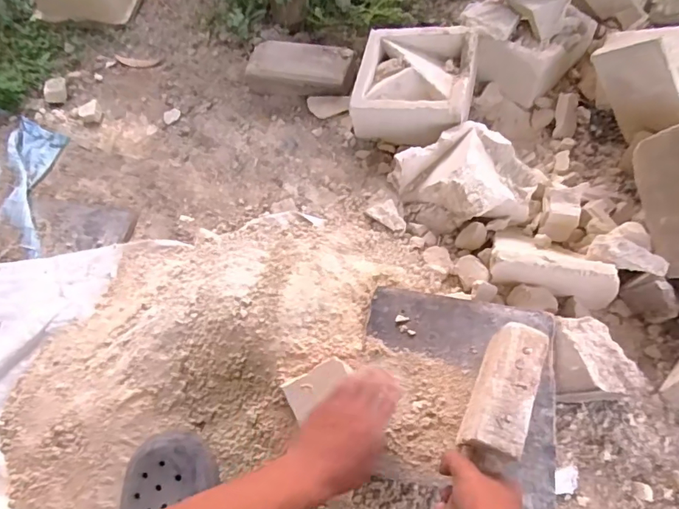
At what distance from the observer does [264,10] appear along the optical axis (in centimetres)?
110.1

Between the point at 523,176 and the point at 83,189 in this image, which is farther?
the point at 83,189

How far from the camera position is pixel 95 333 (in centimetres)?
73.3

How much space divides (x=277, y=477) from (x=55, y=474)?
1.322ft

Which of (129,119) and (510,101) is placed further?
(129,119)

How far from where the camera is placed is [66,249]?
84.8 centimetres

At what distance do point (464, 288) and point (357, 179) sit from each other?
0.917 feet

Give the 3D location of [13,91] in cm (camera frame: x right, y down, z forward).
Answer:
(-67.8, -33.8, 101.2)

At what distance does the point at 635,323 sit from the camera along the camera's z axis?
71.5 centimetres

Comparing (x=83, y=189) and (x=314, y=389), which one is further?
(x=83, y=189)

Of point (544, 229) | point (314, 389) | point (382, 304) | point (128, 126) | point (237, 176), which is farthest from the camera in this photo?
point (128, 126)

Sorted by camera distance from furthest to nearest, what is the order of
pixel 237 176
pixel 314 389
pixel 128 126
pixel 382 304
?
pixel 128 126 > pixel 237 176 > pixel 382 304 > pixel 314 389

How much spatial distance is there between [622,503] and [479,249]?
0.382 meters

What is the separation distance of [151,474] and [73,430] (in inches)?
6.85

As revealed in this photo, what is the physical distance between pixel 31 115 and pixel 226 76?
0.414 m

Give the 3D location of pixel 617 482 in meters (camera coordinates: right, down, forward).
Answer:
(0.350, 0.287, 0.613)

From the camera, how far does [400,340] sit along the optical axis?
25.41 inches

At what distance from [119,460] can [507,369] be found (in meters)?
0.490

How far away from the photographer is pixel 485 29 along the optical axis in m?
0.850

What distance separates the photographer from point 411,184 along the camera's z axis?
819mm

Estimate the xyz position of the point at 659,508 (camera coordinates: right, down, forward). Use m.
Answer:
(0.391, 0.310, 0.594)

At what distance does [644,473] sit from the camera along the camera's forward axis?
617 mm

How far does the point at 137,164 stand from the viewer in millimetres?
950
